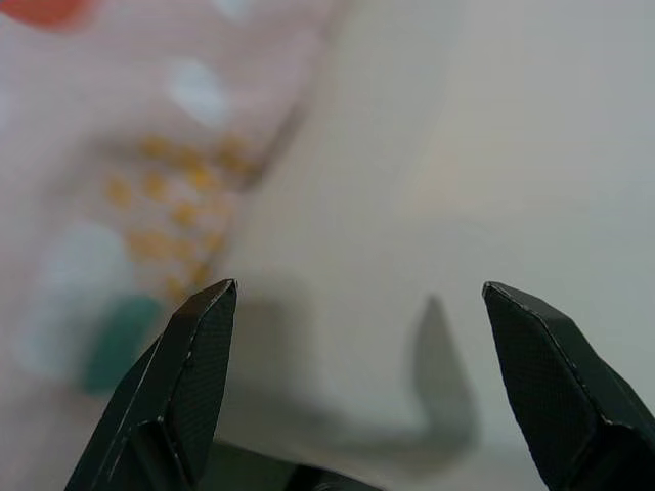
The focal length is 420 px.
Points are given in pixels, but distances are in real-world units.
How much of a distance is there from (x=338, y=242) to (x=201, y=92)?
77 mm

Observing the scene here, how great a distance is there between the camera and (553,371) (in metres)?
0.08

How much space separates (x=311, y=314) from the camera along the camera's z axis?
16.0cm

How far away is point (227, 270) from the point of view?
168 millimetres

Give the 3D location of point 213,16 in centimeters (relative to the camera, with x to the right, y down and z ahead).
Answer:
(-3.6, -7.0, 12.9)

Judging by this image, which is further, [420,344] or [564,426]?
[420,344]

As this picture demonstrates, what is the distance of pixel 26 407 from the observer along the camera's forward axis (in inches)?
3.78

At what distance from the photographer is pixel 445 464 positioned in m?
0.14

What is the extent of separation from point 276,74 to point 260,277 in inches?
3.02

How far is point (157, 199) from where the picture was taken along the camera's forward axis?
0.412 ft

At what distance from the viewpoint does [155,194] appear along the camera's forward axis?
12.5 cm

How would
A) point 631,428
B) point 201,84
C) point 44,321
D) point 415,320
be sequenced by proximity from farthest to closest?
1. point 415,320
2. point 201,84
3. point 44,321
4. point 631,428

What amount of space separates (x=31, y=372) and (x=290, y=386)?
8.1cm

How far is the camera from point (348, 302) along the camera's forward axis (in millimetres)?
161

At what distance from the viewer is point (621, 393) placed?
69 millimetres

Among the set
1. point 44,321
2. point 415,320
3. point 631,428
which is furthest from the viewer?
point 415,320

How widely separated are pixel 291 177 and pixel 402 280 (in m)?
0.07

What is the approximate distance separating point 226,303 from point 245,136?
63 mm

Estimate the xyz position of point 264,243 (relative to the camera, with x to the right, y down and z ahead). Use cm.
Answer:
(-2.6, 0.1, 17.2)

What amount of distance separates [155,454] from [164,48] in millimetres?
106

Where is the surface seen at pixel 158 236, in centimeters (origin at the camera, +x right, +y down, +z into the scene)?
(-5.2, -0.1, 12.6)

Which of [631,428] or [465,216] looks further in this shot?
[465,216]

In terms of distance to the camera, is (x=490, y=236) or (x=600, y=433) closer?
(x=600, y=433)
